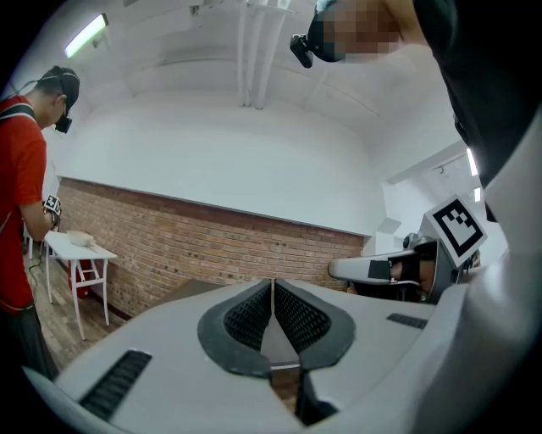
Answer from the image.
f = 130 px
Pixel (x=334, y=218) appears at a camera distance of 1.23 m.
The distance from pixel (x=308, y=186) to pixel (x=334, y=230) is 0.59 m.
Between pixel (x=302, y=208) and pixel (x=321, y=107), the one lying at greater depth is pixel (x=321, y=107).
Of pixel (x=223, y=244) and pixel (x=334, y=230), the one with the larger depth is pixel (x=334, y=230).
